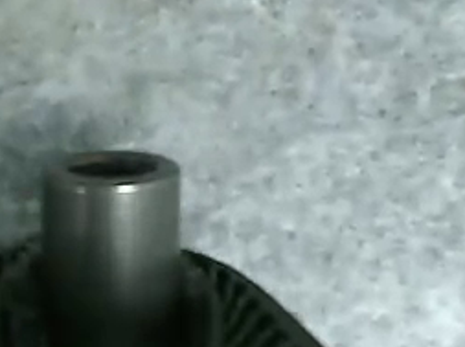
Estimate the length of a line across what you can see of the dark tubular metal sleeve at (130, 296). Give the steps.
Real size: about 1.9 cm
Edges: (43, 296), (181, 296)
Size in the image = 181 - 43 = 138 px
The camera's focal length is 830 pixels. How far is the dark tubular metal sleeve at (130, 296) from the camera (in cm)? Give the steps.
Distance = focal length * real size / size in the image = 830 * 1.9 / 138 = 11.4 cm
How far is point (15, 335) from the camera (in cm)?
11.0
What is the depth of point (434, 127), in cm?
15.2
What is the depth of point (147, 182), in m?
0.108
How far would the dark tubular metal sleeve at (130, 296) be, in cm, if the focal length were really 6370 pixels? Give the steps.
Distance = focal length * real size / size in the image = 6370 * 1.9 / 138 = 87.7 cm
